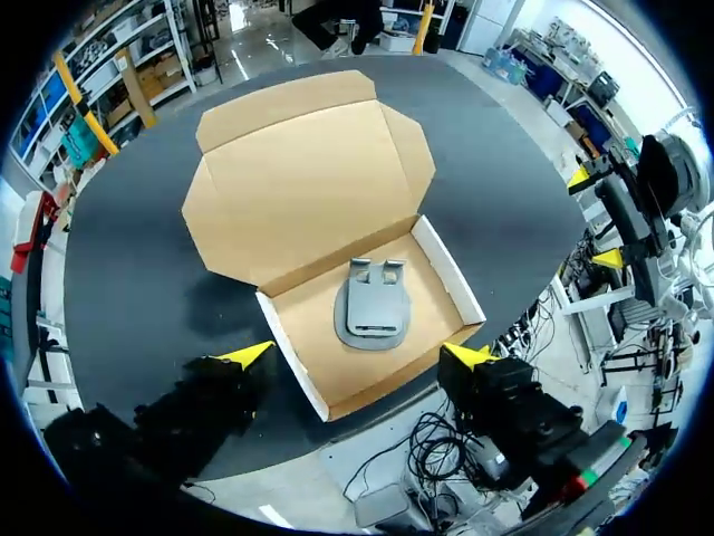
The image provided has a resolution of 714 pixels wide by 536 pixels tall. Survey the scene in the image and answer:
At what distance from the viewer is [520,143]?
1.328 ft

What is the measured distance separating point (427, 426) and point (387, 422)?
17.5 centimetres

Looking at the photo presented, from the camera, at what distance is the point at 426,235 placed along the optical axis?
258 mm

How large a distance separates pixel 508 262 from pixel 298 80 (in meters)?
0.351

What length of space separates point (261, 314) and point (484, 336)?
0.270 metres

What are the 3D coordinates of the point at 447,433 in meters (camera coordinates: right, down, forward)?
(0.378, 0.730, 0.754)

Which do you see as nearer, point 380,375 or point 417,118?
point 380,375

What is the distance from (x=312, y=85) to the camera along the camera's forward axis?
18.3 centimetres

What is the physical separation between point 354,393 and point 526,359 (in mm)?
1301

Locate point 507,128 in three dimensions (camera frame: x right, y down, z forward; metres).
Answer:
(0.355, -0.320, 0.416)

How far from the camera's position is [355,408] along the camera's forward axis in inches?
7.45

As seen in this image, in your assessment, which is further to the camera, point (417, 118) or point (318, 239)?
point (417, 118)

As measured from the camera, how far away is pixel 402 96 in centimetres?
39.5

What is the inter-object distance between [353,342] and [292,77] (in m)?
0.539

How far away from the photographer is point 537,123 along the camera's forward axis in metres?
1.668

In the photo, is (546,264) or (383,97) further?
(383,97)

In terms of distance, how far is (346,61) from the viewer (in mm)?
436

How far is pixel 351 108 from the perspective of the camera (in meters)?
0.205

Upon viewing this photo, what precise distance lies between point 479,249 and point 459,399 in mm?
262

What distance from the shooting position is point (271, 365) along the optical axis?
3.57 inches

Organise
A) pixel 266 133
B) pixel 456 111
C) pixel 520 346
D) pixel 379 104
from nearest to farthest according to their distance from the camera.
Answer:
1. pixel 266 133
2. pixel 379 104
3. pixel 456 111
4. pixel 520 346

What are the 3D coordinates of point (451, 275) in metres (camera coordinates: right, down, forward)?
(0.102, 0.014, 0.246)

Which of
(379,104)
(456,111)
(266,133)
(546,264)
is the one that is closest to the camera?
(266,133)
